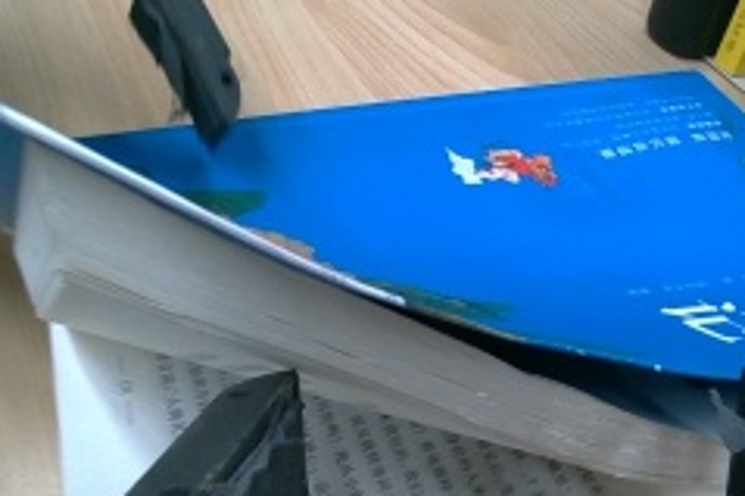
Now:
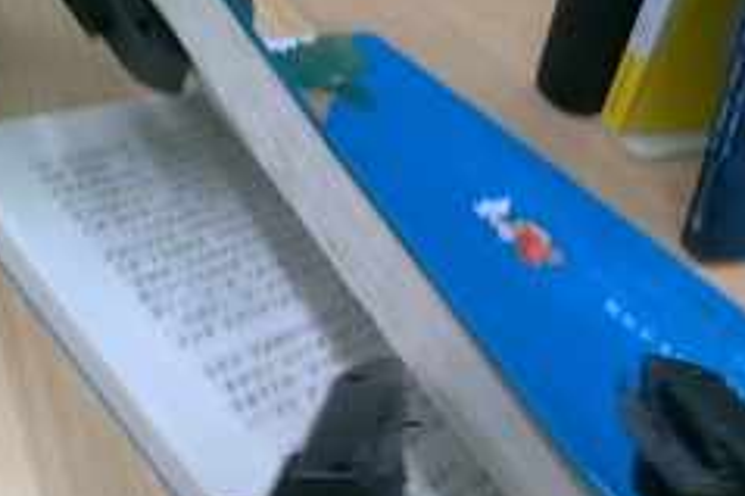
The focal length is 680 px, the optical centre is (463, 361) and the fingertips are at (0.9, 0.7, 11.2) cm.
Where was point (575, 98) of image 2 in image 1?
[688, 44]
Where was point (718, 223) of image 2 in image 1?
out of view
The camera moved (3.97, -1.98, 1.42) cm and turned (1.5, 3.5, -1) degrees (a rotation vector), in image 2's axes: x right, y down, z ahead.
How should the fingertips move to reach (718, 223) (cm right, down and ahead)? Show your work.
In image 1: out of view, so can't triangulate
Estimated depth ≈ 27.2 cm
Right of the camera = (x − centre x) × depth / focal length = (718 − 463) × 27.2 / 680 = 10.2 cm
Down from the camera = (y − centre y) × depth / focal length = (223 − 361) × 27.2 / 680 = -5.5 cm
Offset = (right, down, depth) − fingertips = (10.2, -5.5, 27.2) − (0.9, 0.7, 11.2) = (9.3, -6.2, 16.0) cm
Between the fingers? no
